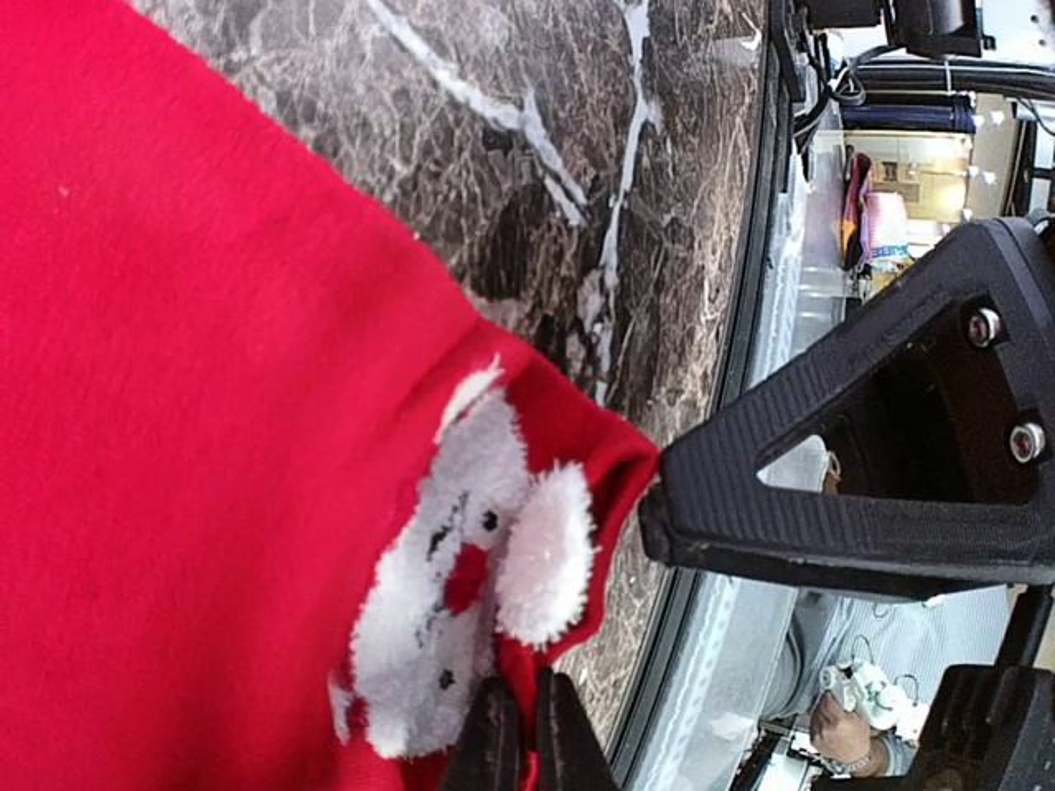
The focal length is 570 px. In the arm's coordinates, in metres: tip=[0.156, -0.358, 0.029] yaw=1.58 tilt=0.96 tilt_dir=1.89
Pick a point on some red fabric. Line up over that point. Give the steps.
Red fabric: pixel (236, 350)
Where the gripper would land: (475, 670)
Gap right in the picture ≈ -0.038 m
Gap up in the picture ≈ 0.062 m
Picture right, in the arm's axes = (cos(yaw), sin(yaw)) = (cos(1.58), sin(1.58)) = (-0.009, 1.000)
Picture up, in the arm's axes = (-sin(yaw), cos(yaw)) = (-1.000, -0.009)
Move = gap right × picture right + gap up × picture up = -0.038 × (-0.009, 1.000) + 0.062 × (-1.000, -0.009) = (-0.062, -0.039) m
Target = tip + move = (0.156, -0.358) + (-0.062, -0.039) = (0.094, -0.397) m
Distance to move = √((-0.062)² + (-0.039)²) = 0.073 m
Lined up to begin with (within 0.02 m)? 0.073 ≥ 0.02, so no
